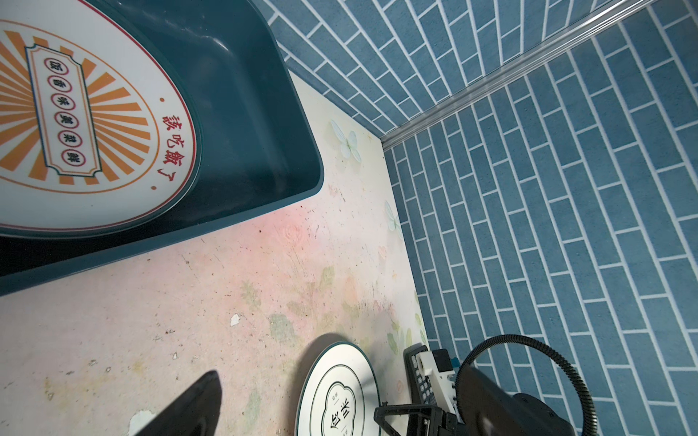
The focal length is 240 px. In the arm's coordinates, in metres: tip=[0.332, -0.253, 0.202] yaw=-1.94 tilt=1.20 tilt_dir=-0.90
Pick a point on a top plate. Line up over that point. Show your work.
Top plate: pixel (100, 150)
Spot straight below the gripper: (151, 377)
Error right in the picture ≈ -0.085 m
Error up in the picture ≈ 0.140 m
Picture right, in the arm's axes = (cos(yaw), sin(yaw)) = (cos(-1.94), sin(-1.94)) = (-0.361, -0.933)
Picture up, in the arm's axes = (-sin(yaw), cos(yaw)) = (0.933, -0.361)
Move = error right · picture right + error up · picture up = -0.085 · (-0.361, -0.933) + 0.140 · (0.933, -0.361) = (0.161, 0.029) m
Target = tip + move = (0.332, -0.253) + (0.161, 0.029) = (0.493, -0.224) m
Length of the move = √(0.161² + 0.029²) = 0.164 m
Lined up before the move (within 0.02 m)? 0.164 ≥ 0.02, so no
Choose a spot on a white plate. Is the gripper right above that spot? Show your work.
White plate: pixel (340, 400)
Spot straight below the gripper: (151, 377)
Error right in the picture ≈ 0.245 m
Error up in the picture ≈ -0.032 m
Picture right, in the arm's axes = (cos(yaw), sin(yaw)) = (cos(-1.94), sin(-1.94)) = (-0.361, -0.933)
Picture up, in the arm's axes = (-sin(yaw), cos(yaw)) = (0.933, -0.361)
Move = error right · picture right + error up · picture up = 0.245 · (-0.361, -0.933) + (-0.032) · (0.933, -0.361) = (-0.118, -0.217) m
Target = tip + move = (0.332, -0.253) + (-0.118, -0.217) = (0.214, -0.470) m
Length of the move = √((-0.118)² + (-0.217)²) = 0.247 m
Lined up (within 0.02 m)? 0.247 ≥ 0.02, so no
